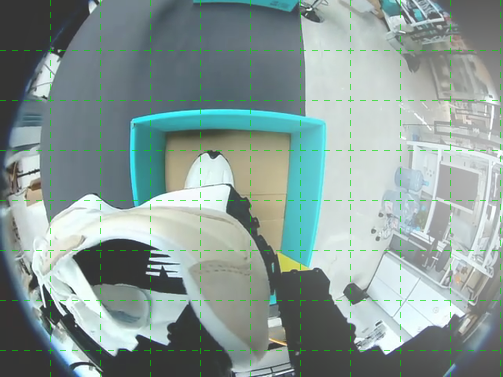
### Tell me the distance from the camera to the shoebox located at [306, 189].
30.0 cm

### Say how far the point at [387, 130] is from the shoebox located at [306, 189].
191.6 cm

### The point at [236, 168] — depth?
35.0 cm

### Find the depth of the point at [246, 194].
37.0 cm

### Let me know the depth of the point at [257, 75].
31.2 cm

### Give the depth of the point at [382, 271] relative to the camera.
189.7 cm

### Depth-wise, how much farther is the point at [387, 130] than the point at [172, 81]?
114.4 cm

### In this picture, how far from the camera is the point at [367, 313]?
164.3 cm

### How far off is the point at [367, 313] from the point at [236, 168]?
283.3 cm

